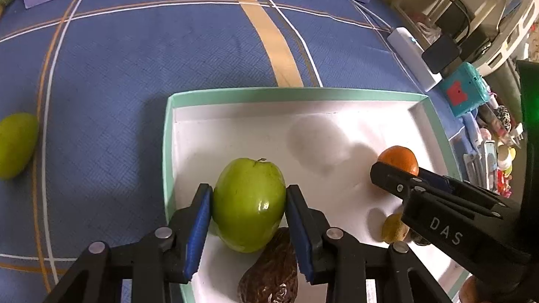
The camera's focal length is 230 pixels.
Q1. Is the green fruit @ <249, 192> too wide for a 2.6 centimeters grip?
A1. Yes.

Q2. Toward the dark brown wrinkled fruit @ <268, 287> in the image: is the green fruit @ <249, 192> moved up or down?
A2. Down.

